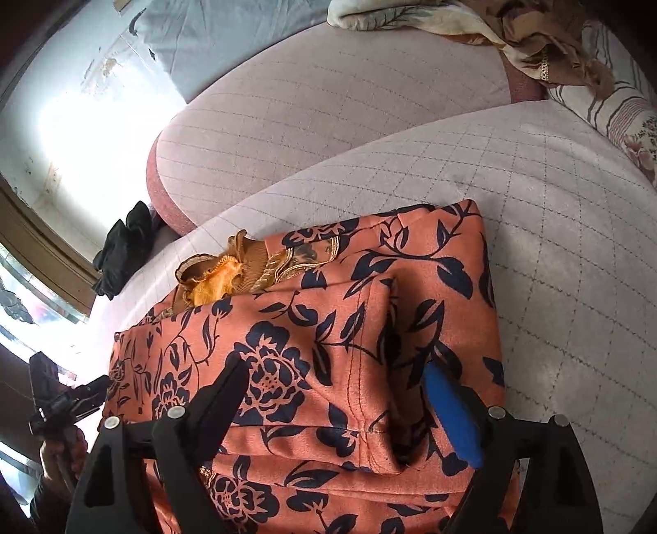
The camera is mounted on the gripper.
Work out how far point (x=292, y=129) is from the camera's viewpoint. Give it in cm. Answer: 32.0 cm.
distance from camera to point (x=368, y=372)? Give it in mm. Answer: 121 mm.
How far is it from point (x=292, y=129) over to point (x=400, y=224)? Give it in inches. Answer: 10.0 in.
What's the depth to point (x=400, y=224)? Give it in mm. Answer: 182 mm.
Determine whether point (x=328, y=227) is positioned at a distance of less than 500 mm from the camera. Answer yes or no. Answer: Yes.
